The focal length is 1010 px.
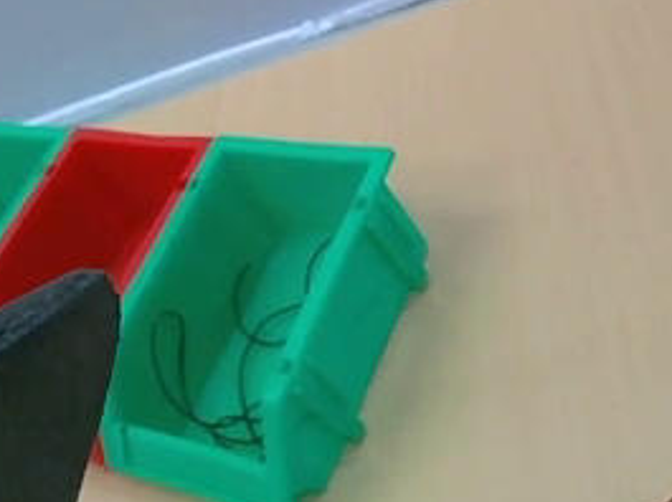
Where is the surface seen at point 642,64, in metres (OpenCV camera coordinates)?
(0.177, -0.107, 0.559)

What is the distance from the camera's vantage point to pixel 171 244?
21.19 inches

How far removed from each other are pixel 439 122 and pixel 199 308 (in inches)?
7.17

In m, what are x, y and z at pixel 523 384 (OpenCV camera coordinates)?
(0.091, 0.063, 0.483)

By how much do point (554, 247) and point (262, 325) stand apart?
0.17 meters

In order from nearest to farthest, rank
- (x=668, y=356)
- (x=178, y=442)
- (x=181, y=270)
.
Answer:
(x=668, y=356) < (x=178, y=442) < (x=181, y=270)

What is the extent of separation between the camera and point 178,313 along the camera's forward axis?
1.796ft

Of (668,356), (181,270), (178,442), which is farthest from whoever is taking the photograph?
(181,270)

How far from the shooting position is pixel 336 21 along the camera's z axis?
72.3cm

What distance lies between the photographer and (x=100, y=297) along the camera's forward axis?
0.480ft

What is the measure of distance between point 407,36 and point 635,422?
1.074 ft

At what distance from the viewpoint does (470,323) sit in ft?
1.70

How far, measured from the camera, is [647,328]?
0.47 m

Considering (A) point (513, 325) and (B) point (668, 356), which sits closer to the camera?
(B) point (668, 356)

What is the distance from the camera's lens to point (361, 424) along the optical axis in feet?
1.65

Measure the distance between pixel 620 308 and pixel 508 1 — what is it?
0.833 ft

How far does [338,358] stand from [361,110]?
0.22 m

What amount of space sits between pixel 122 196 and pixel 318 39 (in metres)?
0.18

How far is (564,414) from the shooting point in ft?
1.52

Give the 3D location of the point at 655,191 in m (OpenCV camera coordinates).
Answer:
(0.166, -0.031, 0.508)

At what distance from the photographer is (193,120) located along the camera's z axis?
0.73 m

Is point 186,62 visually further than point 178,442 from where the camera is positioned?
Yes
